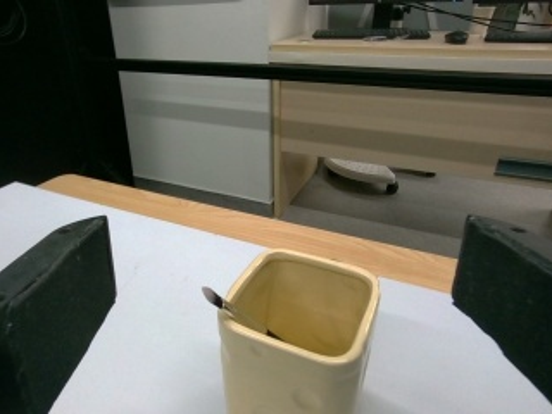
I'd like the distance from the camera to the point at [502, 56]. Give it in mm. Answer in a sentence.
The estimated depth of the point at [502, 56] from the camera is 1103 millimetres.
When you look at this picture and think about how far things are from the camera, which would you say is nearer, the point at [473, 368] or the point at [492, 200]? Answer in a sentence.
Comparing the point at [473, 368] and the point at [492, 200], the smaller distance from the camera belongs to the point at [473, 368].
How far from the camera would you say the point at [168, 385] is (mm)? Answer in a sentence.
The distance from the camera to the point at [168, 385] is 285 millimetres.
At what distance from the camera does the thin metal utensil handle at [235, 313] appear (mm)? Answer in a sentence.
The depth of the thin metal utensil handle at [235, 313] is 203 millimetres.
Is the camera closer to the point at [116, 73] than to the point at [150, 144]? Write 1 for yes and 0 for no.
1
